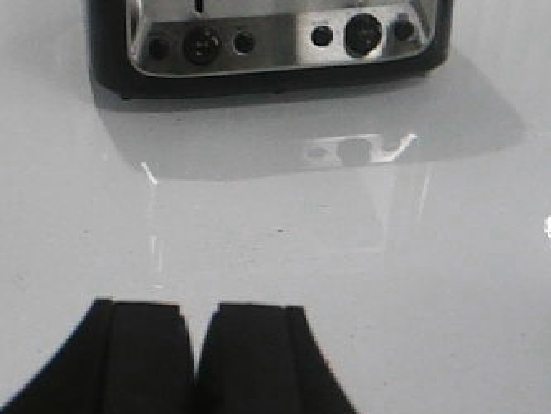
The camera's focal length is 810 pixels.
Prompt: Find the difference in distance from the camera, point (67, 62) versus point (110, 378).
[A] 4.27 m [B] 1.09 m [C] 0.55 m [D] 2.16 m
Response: C

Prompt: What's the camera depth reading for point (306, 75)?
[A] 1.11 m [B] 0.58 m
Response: B

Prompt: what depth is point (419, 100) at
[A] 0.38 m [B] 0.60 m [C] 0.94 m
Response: B

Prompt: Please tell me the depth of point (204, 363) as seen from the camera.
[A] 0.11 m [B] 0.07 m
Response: A

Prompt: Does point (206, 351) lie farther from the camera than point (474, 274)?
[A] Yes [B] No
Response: B

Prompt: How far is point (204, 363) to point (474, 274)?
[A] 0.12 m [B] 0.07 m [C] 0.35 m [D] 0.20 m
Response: C

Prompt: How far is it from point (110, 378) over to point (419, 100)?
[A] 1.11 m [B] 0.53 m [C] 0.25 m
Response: B

